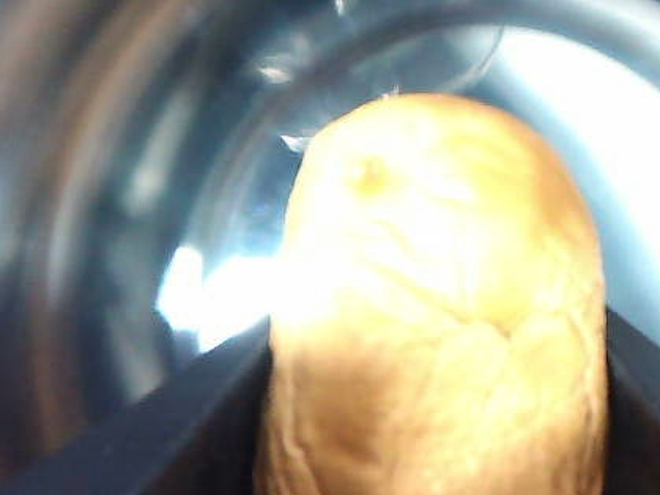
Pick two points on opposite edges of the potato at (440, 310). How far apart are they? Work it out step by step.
True size: about 4.9 cm
Edge pixels: (276, 310), (602, 310)
Apparent size = 602 - 276 = 326 px
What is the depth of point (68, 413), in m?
0.140
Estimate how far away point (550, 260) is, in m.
0.106
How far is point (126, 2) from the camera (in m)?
0.134
